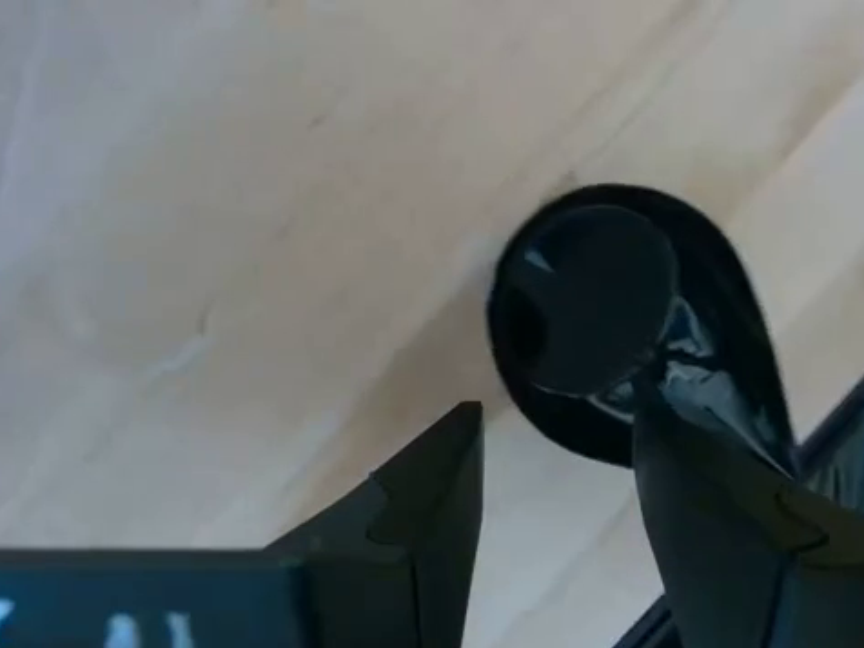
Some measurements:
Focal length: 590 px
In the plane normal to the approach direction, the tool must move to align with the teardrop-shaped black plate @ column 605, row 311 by 0.5 cm right and 2.5 cm up.
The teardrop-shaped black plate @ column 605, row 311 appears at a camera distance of 10.0 cm.
